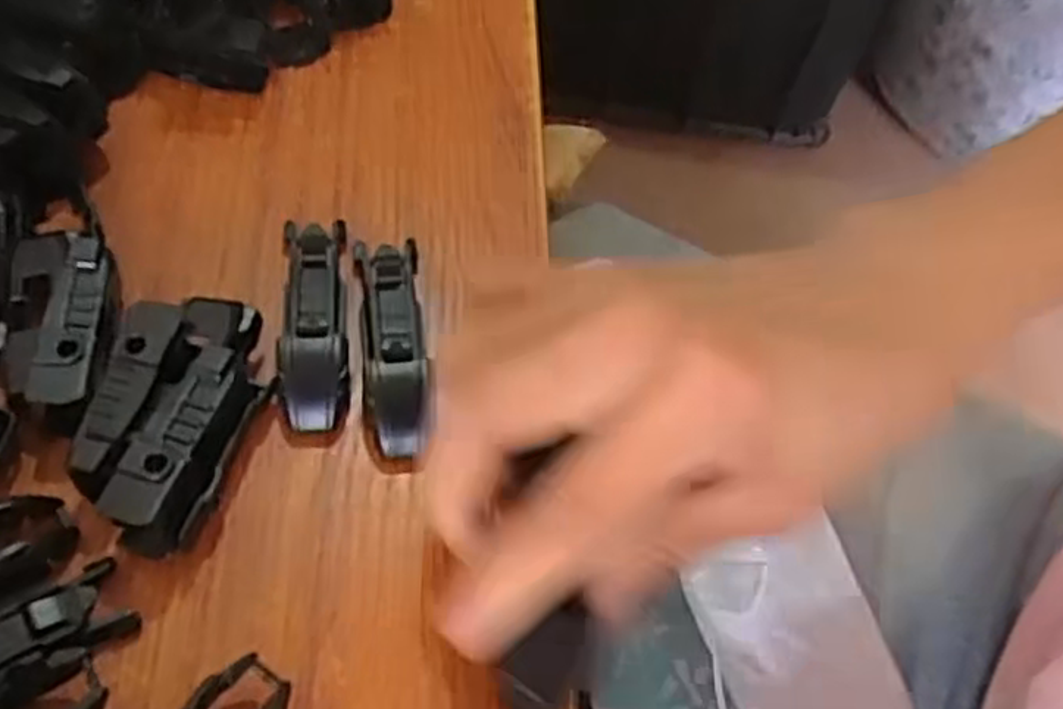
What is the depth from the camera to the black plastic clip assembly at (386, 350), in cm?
29.5
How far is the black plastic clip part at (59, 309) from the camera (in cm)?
28.1
